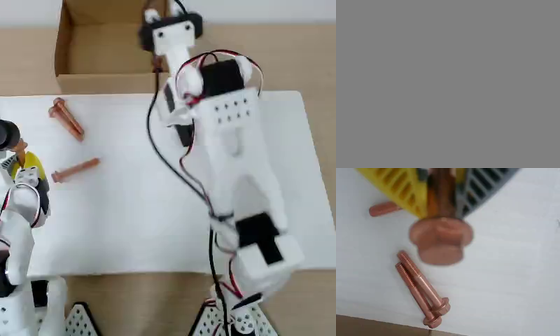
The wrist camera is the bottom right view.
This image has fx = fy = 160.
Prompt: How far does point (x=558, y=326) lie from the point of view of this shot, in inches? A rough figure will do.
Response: 9

